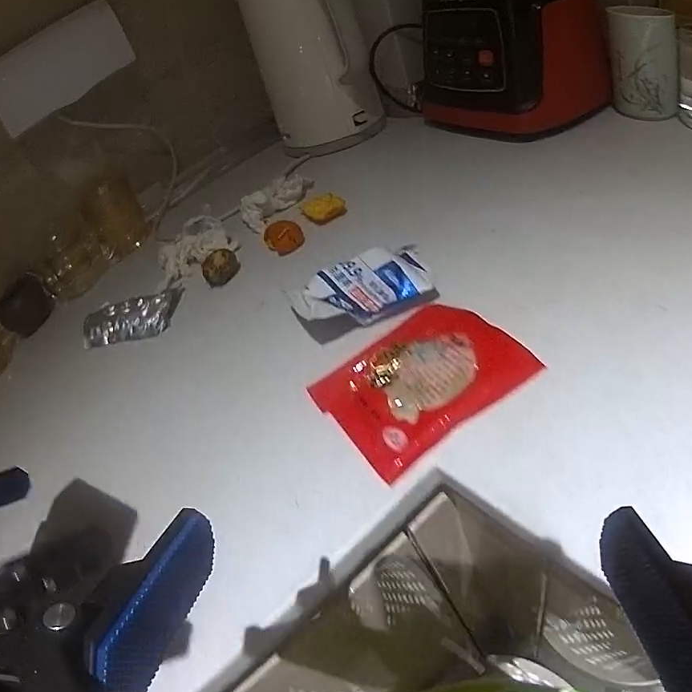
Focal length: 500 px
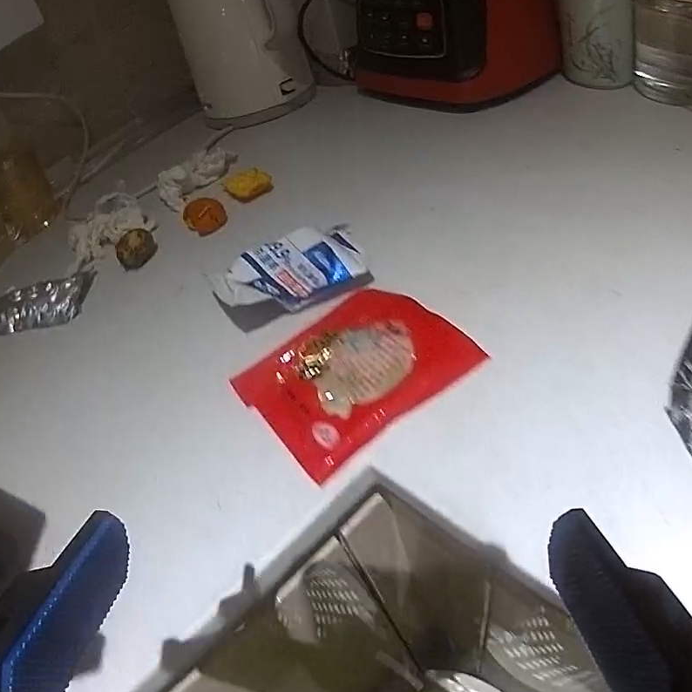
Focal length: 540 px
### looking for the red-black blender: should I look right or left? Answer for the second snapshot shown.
right

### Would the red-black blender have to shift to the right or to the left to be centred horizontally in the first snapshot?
left

